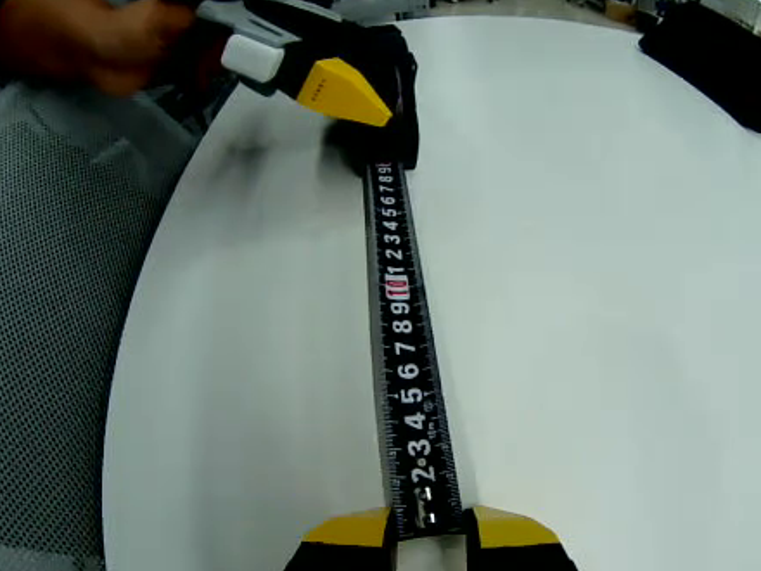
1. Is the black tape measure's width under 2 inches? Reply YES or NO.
YES.
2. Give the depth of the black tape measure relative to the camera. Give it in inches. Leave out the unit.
4.7
